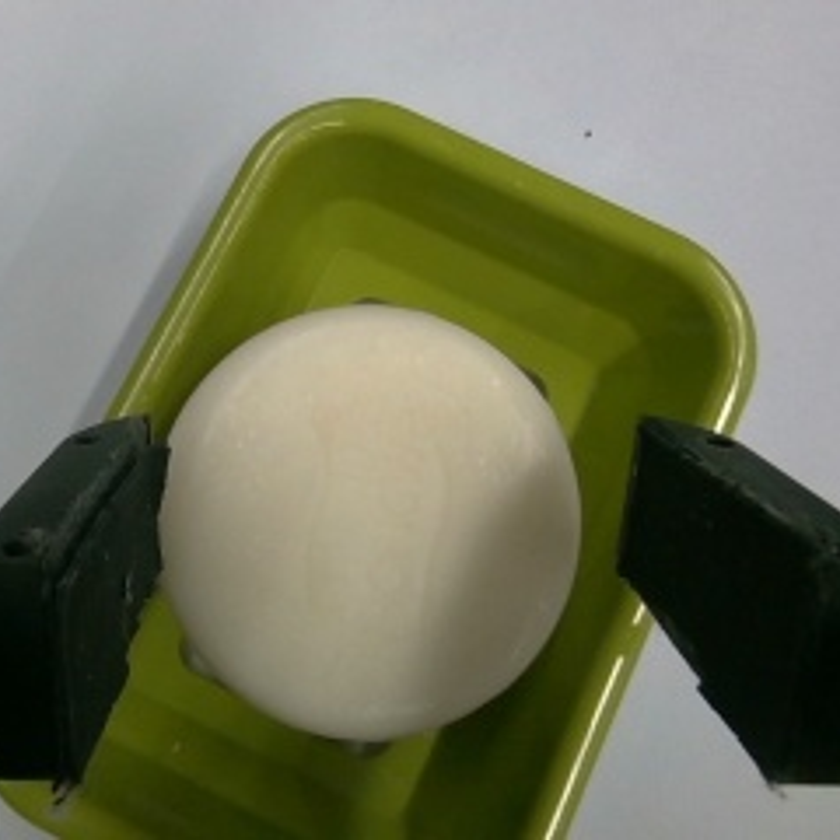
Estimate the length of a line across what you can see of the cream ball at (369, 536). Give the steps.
Real size ≈ 6.3 cm
Edges: (369, 306), (369, 740)
Size in the image = 740 - 306 = 434 px
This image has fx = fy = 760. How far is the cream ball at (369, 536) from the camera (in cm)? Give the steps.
Depth = focal length × real size / size in the image = 760 × 6.3 / 434 = 11.0 cm
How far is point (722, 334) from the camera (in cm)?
12.5
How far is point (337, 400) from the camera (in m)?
0.110
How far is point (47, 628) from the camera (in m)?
0.066
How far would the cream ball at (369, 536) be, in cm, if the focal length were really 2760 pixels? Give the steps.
Depth = focal length × real size / size in the image = 2760 × 6.3 / 434 = 40.1 cm
